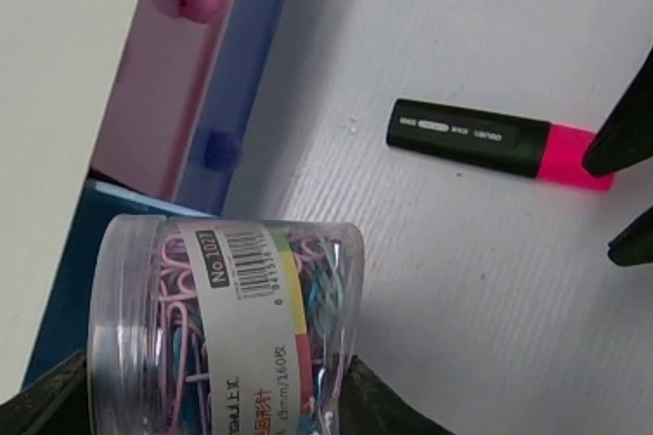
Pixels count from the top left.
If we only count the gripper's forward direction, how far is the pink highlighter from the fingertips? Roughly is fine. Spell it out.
Seventeen centimetres
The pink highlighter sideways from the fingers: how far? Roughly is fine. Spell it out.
Right by thirteen centimetres
